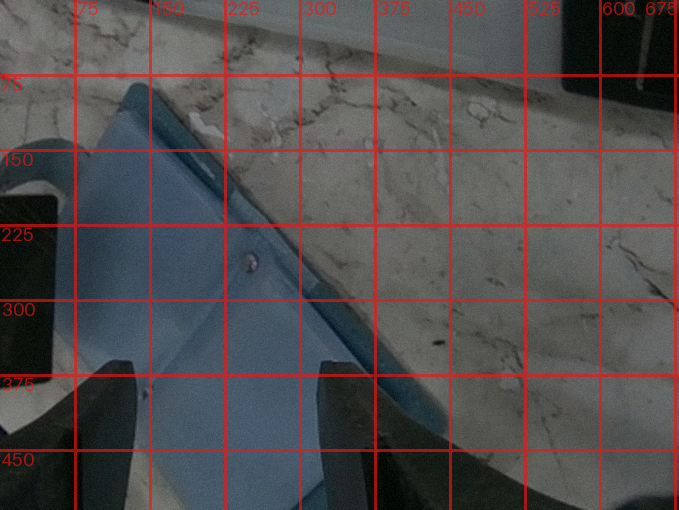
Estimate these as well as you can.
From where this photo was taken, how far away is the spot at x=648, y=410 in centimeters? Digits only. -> 18.2
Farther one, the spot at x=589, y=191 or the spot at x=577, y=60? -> spot at x=589, y=191
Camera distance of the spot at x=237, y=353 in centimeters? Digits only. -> 24.0
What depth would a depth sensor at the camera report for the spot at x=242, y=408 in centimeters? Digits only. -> 24.0
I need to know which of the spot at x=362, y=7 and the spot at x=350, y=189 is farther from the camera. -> spot at x=350, y=189
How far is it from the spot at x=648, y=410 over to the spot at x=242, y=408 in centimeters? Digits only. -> 12.4
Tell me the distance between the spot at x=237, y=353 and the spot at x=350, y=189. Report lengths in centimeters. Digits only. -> 6.8
